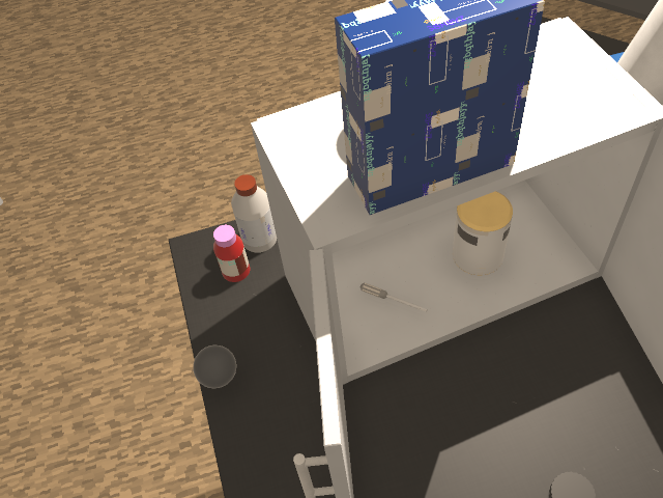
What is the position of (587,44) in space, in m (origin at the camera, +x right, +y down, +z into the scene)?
(0.310, -0.247, 0.846)

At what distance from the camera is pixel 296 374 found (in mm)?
957

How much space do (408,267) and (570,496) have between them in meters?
0.373

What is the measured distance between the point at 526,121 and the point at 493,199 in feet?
0.611

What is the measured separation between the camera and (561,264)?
39.73 inches

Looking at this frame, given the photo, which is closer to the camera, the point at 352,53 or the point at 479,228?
the point at 352,53

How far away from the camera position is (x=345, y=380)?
36.82 inches

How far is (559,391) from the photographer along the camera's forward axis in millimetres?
912

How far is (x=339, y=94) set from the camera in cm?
82.6

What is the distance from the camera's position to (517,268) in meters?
1.011

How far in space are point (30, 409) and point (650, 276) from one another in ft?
5.446

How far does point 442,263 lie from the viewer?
3.366 feet

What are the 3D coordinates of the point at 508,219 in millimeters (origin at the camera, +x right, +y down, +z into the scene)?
(233, -39, 928)

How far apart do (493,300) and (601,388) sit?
0.180 metres

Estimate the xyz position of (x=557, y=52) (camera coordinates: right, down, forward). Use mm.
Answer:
(272, -236, 842)

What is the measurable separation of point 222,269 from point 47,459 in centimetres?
111.7

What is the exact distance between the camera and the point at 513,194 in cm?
109.3

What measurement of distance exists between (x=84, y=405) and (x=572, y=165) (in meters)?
1.490

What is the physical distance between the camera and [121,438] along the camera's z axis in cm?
186.2
